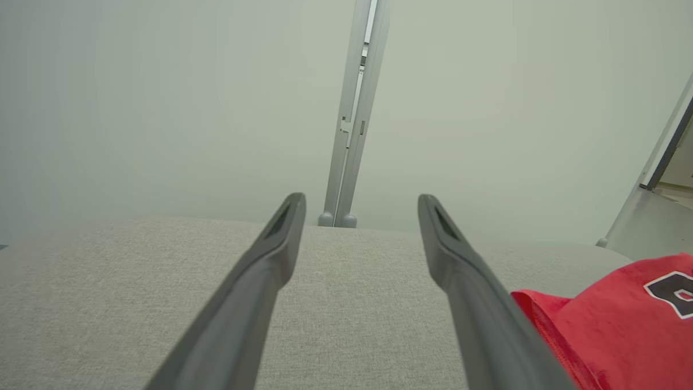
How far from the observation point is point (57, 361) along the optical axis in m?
0.21

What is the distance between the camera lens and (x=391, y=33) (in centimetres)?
61.7

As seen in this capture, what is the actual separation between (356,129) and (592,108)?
2.271ft

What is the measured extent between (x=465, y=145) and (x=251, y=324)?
2.577ft

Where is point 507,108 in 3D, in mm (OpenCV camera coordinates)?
(430, -231, 727)

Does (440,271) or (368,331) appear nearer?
(440,271)

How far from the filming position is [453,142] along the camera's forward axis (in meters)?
0.74

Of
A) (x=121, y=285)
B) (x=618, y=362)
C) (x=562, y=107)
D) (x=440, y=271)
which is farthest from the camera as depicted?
(x=562, y=107)

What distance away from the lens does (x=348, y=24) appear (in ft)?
1.96

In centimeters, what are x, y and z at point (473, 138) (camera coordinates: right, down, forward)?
(34.5, -15.5, 74.7)

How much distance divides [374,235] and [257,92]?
16.59 inches

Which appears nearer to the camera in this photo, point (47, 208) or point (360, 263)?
point (360, 263)

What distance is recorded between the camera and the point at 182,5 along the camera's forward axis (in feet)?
1.78

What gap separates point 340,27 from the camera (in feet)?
1.96

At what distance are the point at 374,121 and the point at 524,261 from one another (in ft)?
1.45

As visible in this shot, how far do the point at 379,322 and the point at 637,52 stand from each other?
1036mm

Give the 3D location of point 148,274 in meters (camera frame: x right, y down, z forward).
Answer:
(-0.212, 0.085, 0.301)

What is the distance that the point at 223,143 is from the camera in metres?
0.67

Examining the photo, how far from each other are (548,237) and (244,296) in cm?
112.5

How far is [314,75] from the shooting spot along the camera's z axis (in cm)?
63.2

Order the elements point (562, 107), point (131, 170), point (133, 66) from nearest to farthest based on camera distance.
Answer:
point (133, 66) → point (131, 170) → point (562, 107)

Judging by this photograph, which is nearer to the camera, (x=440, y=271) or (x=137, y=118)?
(x=440, y=271)

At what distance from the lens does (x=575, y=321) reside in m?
0.26
